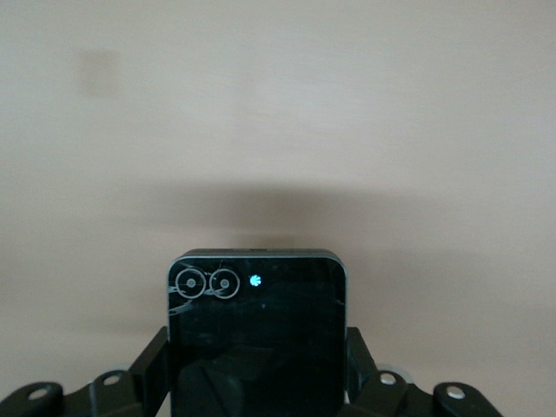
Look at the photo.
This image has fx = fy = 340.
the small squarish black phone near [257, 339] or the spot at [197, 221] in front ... The small squarish black phone near [257, 339]
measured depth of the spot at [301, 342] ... 129 mm
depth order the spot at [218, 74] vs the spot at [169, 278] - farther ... The spot at [218, 74]
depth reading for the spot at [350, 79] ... 215 mm
